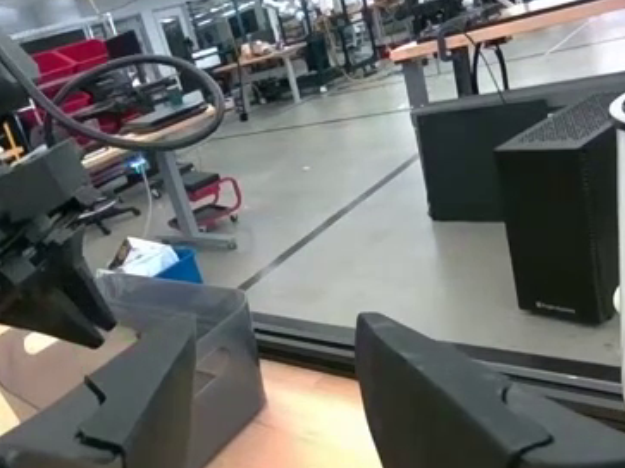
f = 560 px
### What depth would a depth sensor at the camera report for pixel column 336, row 432 in metres?
0.35 m

### How far does the camera sit from pixel column 584, row 85 in metres?
2.18 m

### please estimate depth for pixel column 479, row 66
[metres]
3.07 m

### how far away is pixel column 343, row 157 from pixel column 333, row 234
[metres]
1.44 m

### From the camera, how far is pixel column 343, row 157 in metres?
4.24 m

